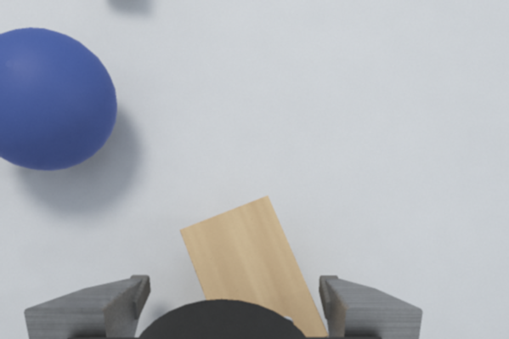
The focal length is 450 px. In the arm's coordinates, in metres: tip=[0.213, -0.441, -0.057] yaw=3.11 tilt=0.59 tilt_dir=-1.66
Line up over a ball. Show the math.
Ball: pixel (52, 100)
Going straight down, the gripper lands at: (236, 287)
Gap right in the picture ≈ -0.065 m
Gap up in the picture ≈ 0.062 m
Picture right, in the arm's axes = (cos(yaw), sin(yaw)) = (cos(3.11), sin(3.11)) = (-1.000, 0.032)
Picture up, in the arm's axes = (-sin(yaw), cos(yaw)) = (-0.032, -1.000)
Move = gap right * picture right + gap up * picture up = -0.065 * (-1.000, 0.032) + 0.062 * (-0.032, -1.000) = (0.063, -0.064) m
Goal = tip + move = (0.213, -0.441) + (0.063, -0.064) = (0.276, -0.505) m
Distance to move = sqrt(0.063^2 + (-0.064)^2) = 0.090 m
Lined up before moving (within 0.02 m)? 0.090 >= 0.02, so no
